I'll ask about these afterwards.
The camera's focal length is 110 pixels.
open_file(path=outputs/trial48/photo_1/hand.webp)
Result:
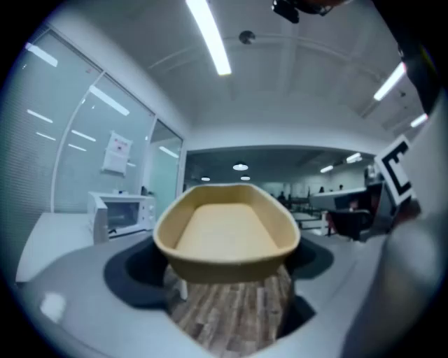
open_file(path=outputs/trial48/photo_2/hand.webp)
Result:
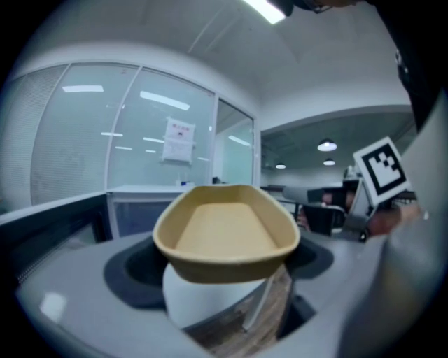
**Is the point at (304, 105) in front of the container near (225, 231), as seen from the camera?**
no

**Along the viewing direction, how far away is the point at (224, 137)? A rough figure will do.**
roughly 221cm

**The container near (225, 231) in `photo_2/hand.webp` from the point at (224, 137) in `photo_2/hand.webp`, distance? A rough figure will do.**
roughly 231cm

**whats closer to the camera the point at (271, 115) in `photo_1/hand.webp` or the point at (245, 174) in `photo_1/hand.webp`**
the point at (271, 115) in `photo_1/hand.webp`

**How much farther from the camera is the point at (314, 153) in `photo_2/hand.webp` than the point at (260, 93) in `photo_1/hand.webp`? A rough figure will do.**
184cm

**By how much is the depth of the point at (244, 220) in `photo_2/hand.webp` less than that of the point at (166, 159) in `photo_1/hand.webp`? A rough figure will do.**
212cm

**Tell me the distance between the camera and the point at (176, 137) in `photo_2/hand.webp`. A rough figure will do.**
roughly 104cm

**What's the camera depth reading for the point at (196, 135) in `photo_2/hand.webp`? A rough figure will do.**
roughly 118cm

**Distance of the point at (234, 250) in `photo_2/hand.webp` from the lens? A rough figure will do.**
roughly 10cm

